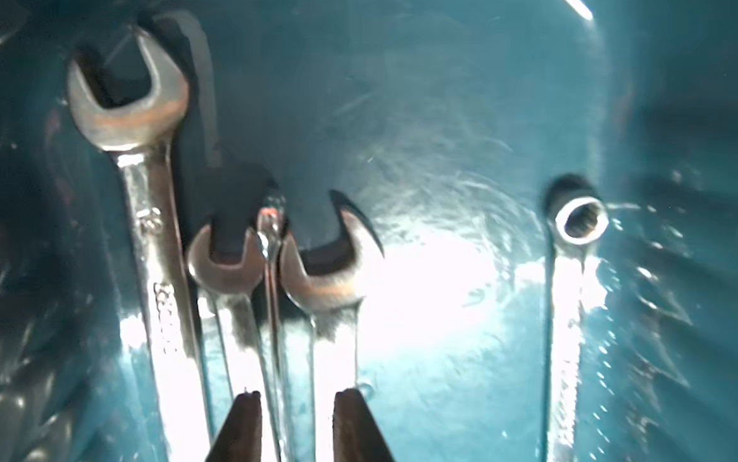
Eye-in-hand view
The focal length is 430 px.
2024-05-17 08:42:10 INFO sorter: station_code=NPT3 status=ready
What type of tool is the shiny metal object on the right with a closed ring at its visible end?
A wrench
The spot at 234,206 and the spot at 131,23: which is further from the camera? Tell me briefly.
Probably the spot at 234,206.
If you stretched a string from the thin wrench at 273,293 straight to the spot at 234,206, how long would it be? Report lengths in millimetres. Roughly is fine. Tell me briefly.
I'd say 25 mm.
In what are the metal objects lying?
The metal objects are lying in a blue-green plastic container.
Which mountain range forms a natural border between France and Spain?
The Pyrenees
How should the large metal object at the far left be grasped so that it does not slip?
Firmly, by its shaft
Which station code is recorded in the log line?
The station code recorded is NPT3.
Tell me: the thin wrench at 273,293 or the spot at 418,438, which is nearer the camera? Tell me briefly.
The thin wrench at 273,293 is closer.
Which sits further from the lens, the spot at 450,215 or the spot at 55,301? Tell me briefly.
The spot at 450,215 is further.
